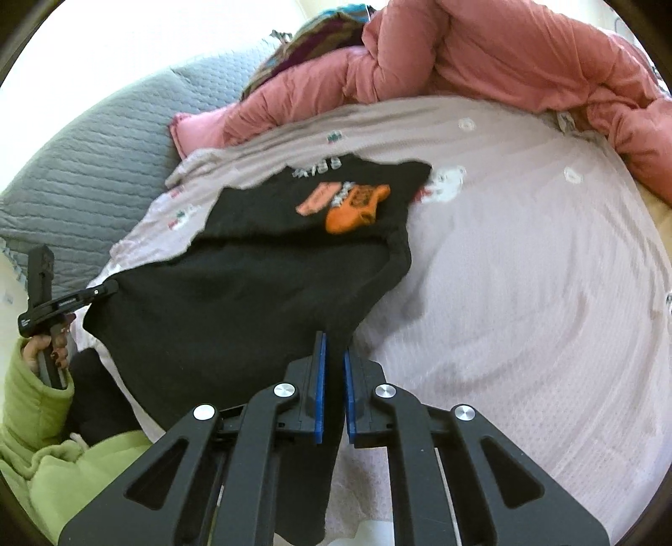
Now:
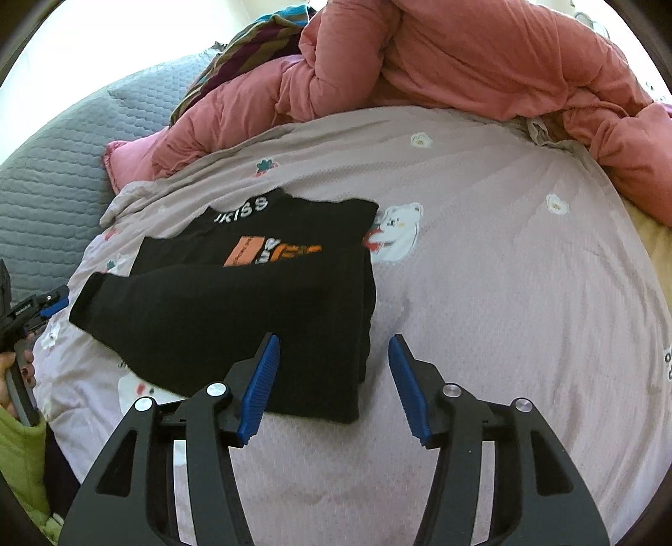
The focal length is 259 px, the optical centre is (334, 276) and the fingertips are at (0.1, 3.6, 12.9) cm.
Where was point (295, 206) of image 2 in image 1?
[364, 165]
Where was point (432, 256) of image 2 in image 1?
[471, 199]
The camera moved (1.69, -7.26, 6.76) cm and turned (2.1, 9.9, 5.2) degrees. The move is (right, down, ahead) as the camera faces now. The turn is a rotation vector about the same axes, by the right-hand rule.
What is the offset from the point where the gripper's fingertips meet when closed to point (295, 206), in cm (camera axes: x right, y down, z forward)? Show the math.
In image 1: (364, 165)
Lens distortion: too large to triangulate
Estimated depth ≈ 32.1 cm
Right of the camera ≈ -5.0 cm
Down from the camera ≈ -9.0 cm
From the fingertips = (right, down, depth) - fingertips = (-5.0, -9.0, 32.1) - (0.1, 3.6, 12.9) = (-5.1, -12.6, 19.2) cm
Is that point where the fingertips would close? no
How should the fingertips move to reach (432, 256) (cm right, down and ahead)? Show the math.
In image 1: (471, 199)
Lens distortion: too large to triangulate
Estimated depth ≈ 21.7 cm
Right of the camera ≈ 8.7 cm
Down from the camera ≈ -1.7 cm
From the fingertips = (right, down, depth) - fingertips = (8.7, -1.7, 21.7) - (0.1, 3.6, 12.9) = (8.6, -5.3, 8.8) cm
Is that point where the fingertips would close? no
